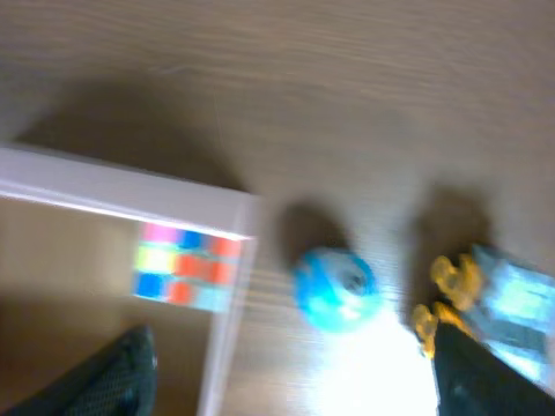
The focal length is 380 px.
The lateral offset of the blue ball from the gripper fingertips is 34 mm right.
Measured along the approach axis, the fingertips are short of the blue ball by 128 mm.
